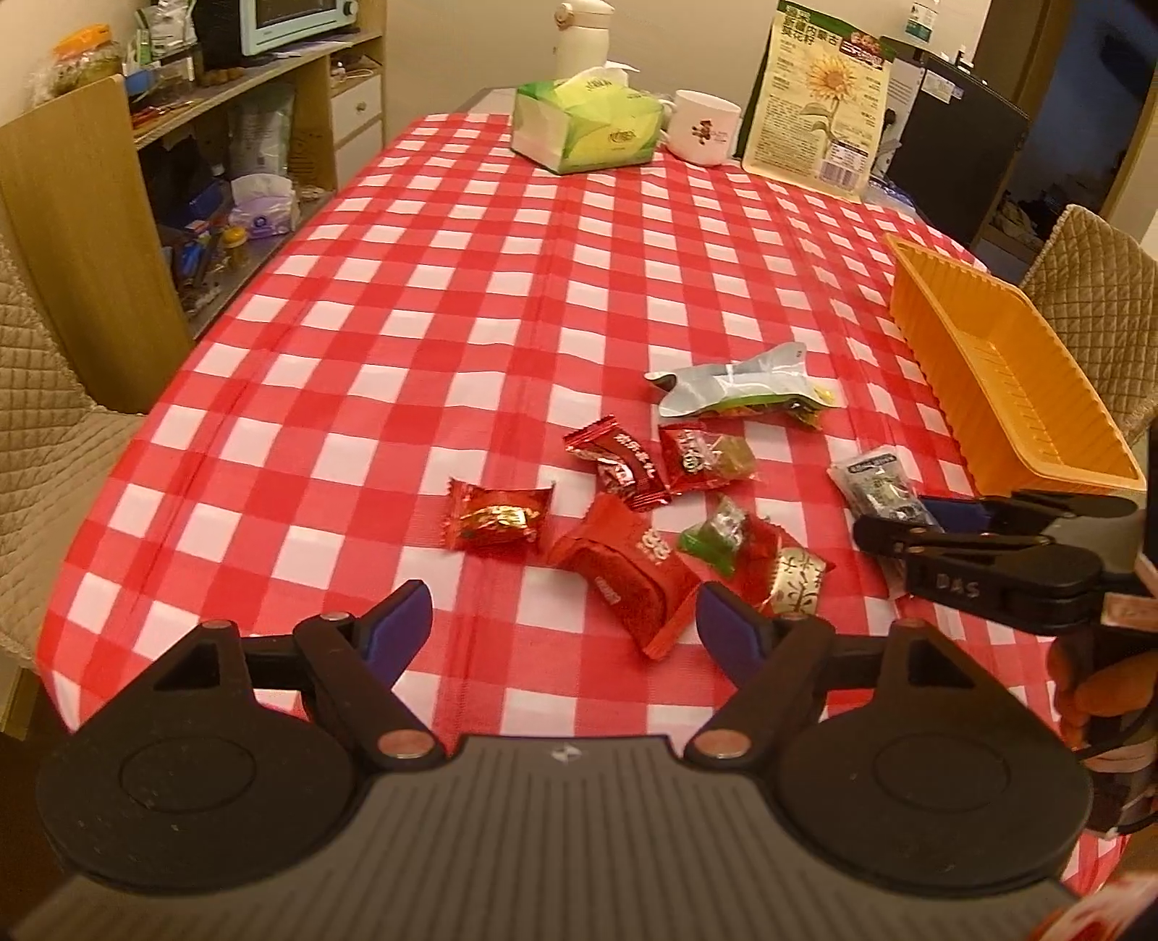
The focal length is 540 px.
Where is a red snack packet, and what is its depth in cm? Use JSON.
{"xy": [641, 576], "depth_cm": 21.0}
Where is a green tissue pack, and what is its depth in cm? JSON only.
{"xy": [585, 122], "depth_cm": 46.3}
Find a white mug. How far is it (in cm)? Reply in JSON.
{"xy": [701, 129], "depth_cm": 54.5}
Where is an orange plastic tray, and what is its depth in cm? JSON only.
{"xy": [1027, 420], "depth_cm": 36.9}
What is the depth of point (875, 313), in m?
0.424
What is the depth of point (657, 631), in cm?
21.2
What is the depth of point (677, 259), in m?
0.419
